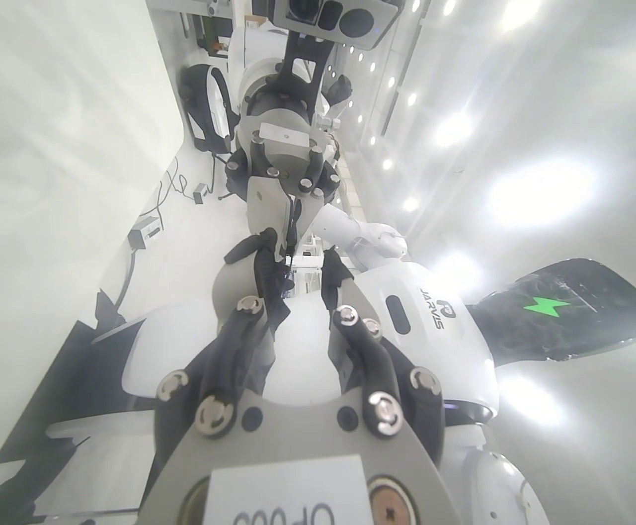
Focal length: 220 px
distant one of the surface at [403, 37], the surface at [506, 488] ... the surface at [403, 37]
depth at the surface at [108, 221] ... 35.9cm
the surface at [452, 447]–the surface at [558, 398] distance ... 421.6cm
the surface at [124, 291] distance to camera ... 139.9cm
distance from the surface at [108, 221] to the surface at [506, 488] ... 67.0cm
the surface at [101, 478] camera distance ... 107.1cm
